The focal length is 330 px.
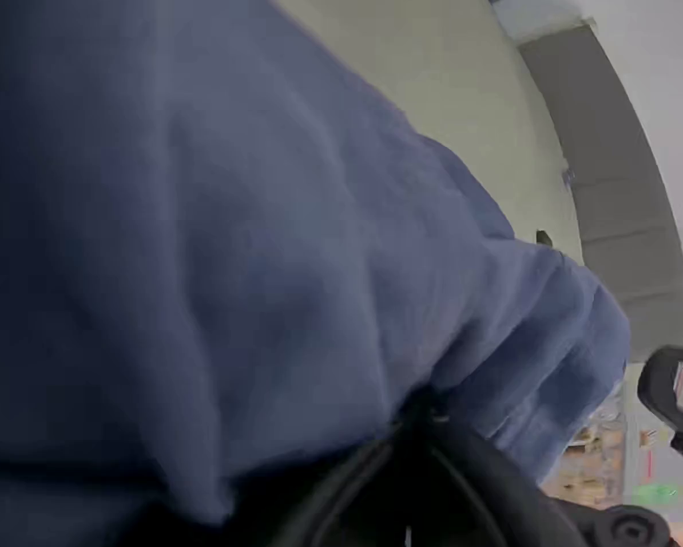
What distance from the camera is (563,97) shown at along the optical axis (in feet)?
2.378

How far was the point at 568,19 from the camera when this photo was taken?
28.10 inches

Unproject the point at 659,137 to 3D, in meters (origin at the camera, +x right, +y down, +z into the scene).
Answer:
(1.637, -0.730, 1.021)

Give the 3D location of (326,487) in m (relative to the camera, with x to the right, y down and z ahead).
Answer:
(-0.006, 0.049, 0.066)

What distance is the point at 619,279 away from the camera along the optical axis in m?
0.574

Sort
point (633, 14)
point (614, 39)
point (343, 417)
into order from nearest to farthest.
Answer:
1. point (343, 417)
2. point (633, 14)
3. point (614, 39)

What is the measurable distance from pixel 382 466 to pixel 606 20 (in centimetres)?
145.2

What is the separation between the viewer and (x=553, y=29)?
30.23 inches

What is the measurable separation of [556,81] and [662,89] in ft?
2.768

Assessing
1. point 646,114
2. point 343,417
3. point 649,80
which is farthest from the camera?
point 646,114

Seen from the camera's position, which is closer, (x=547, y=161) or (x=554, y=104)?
(x=547, y=161)

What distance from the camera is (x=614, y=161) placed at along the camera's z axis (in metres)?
0.609

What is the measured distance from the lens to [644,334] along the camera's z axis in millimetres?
515

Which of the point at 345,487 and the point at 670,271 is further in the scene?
the point at 670,271

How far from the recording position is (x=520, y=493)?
0.167ft

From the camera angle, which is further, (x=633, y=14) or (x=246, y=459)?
(x=633, y=14)

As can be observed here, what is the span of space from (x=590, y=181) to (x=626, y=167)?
4.55 inches

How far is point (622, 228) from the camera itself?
0.582 m

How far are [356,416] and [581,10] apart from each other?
1.378m

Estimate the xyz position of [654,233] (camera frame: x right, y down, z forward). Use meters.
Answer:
(0.750, -0.090, 0.525)

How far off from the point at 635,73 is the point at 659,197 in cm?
88.3

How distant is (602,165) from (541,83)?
0.367 meters

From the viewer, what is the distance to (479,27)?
382 mm
